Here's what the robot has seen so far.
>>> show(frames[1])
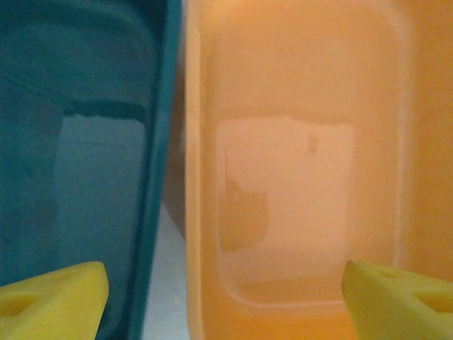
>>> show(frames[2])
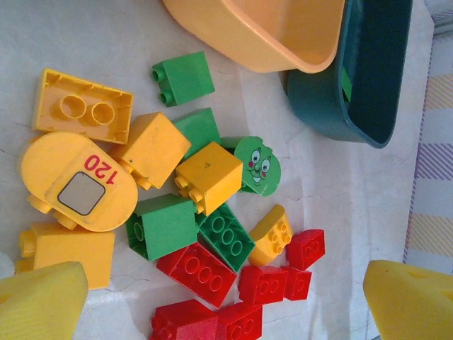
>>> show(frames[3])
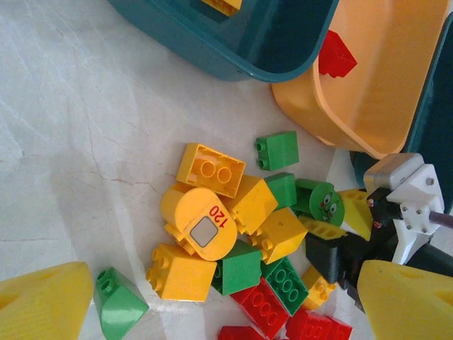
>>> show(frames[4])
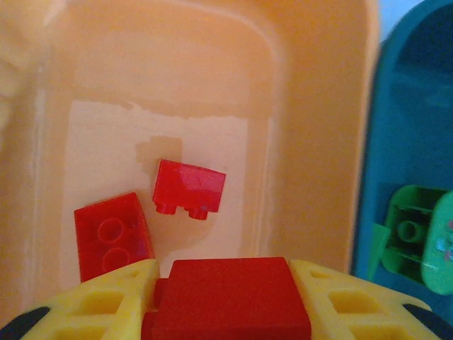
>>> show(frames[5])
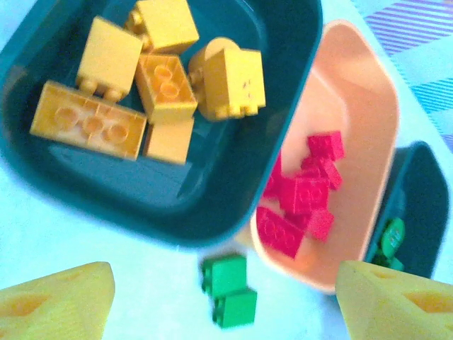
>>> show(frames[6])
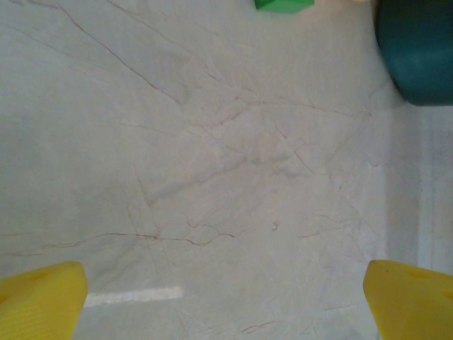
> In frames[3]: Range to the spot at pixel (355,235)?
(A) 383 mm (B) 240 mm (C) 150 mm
(B)
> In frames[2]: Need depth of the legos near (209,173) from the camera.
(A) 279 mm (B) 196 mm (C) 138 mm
(B)
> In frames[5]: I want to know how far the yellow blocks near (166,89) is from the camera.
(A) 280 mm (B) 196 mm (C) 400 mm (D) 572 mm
(B)
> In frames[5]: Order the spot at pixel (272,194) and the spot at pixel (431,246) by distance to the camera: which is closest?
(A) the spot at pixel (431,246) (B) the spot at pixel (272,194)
(B)
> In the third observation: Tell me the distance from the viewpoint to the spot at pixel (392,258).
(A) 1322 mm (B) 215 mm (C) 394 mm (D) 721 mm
(B)
